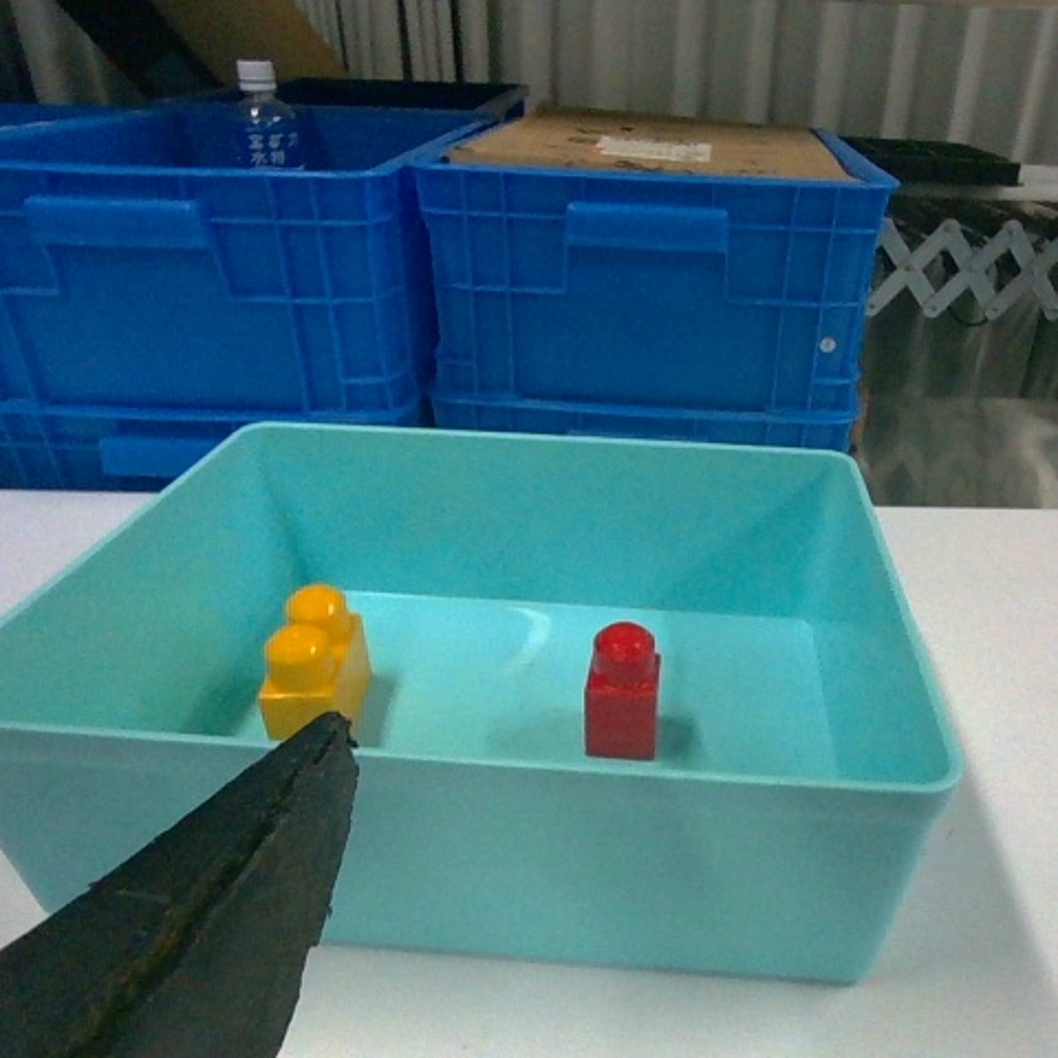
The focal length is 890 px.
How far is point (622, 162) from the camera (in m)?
0.66
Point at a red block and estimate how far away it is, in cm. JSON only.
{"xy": [622, 691], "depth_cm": 36.3}
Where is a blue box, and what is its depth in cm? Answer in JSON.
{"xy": [587, 847], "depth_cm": 26.0}
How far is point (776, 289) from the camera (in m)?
0.59
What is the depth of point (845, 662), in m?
0.40
